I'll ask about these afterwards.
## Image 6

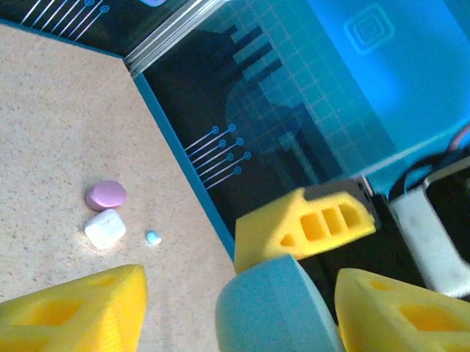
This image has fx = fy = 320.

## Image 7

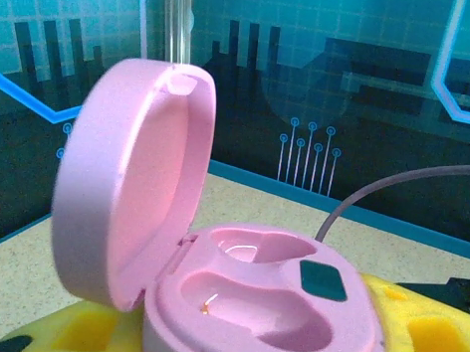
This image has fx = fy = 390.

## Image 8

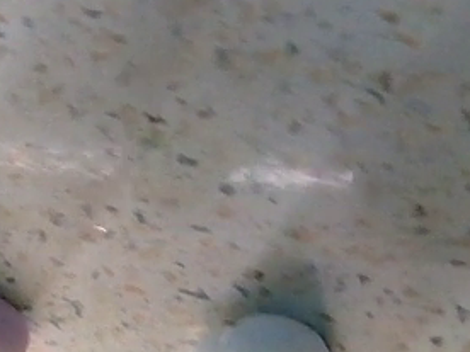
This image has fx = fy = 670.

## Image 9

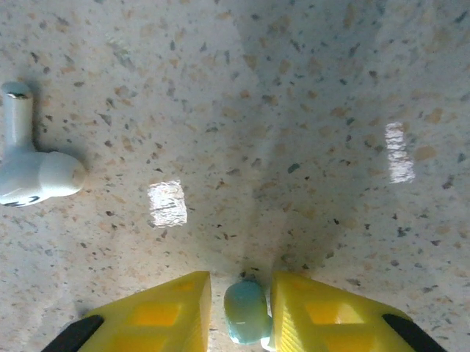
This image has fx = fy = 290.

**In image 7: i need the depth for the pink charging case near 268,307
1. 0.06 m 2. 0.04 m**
1

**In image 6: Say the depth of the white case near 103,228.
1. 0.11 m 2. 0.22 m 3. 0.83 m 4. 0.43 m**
4

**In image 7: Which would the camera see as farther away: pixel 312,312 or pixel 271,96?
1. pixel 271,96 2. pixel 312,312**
1

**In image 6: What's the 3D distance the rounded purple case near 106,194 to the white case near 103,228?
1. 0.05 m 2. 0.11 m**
1

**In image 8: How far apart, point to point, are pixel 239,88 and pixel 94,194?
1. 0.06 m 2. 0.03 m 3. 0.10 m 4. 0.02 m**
2

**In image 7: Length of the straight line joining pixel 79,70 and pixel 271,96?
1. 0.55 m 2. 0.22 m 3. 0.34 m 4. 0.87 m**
3

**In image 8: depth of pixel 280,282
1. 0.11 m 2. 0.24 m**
1

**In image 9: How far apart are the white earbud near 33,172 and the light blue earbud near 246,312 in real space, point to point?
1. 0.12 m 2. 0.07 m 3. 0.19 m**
2

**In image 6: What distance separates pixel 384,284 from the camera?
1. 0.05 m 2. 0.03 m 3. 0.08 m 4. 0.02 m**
3

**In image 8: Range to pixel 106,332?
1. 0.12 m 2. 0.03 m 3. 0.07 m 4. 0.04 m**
1

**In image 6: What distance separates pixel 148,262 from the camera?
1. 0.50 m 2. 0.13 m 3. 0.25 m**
1

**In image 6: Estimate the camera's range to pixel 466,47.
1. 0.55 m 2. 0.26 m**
1

